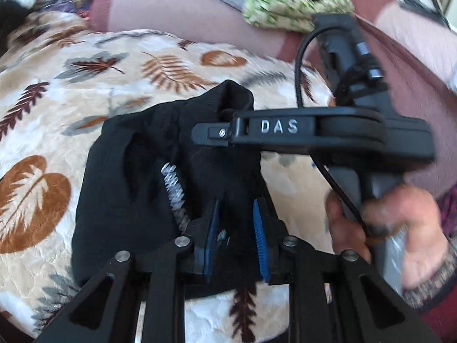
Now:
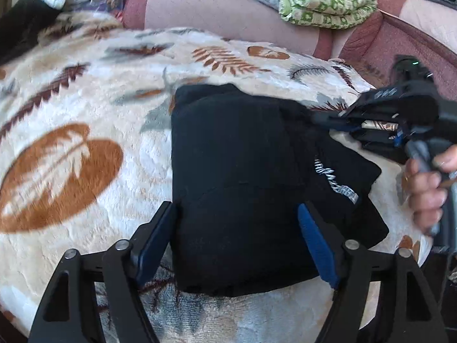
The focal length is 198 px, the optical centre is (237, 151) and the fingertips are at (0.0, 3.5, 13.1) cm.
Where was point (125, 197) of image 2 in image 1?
[74, 226]
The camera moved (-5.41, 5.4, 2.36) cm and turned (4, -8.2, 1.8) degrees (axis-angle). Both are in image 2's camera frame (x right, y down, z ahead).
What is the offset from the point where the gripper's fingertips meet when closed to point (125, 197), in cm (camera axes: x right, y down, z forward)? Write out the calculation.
Same point in image 1: (74, 226)
Lens distortion: too large to triangulate
Depth by eye: about 12.3 cm
Right of the camera: about -7.9 cm
Down from the camera: about 3.3 cm
Offset = (right, down, depth) - fingertips = (-7.9, 3.3, 12.3) - (0.0, 3.5, 13.1) = (-7.9, -0.2, -0.8) cm
Is that point where the fingertips would close? no
